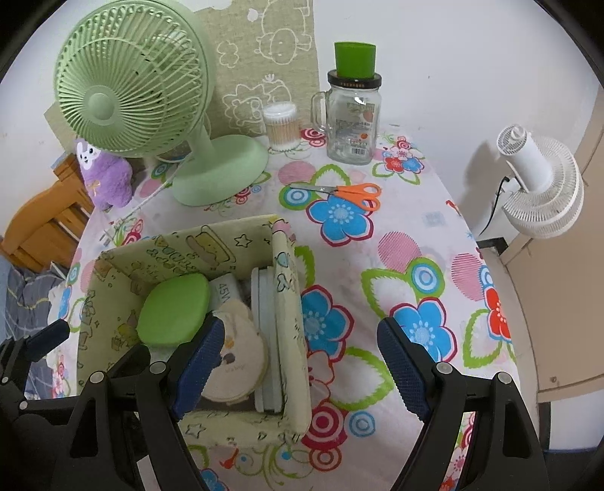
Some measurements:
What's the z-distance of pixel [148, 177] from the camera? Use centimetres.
It's 39.2 centimetres away.
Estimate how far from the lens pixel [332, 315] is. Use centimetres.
Roughly 22.4 centimetres.
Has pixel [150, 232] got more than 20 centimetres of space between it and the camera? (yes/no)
yes
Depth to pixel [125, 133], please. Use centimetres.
16.6 centimetres.
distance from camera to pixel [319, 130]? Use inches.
15.6 inches or so.
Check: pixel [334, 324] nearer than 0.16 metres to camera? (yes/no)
no
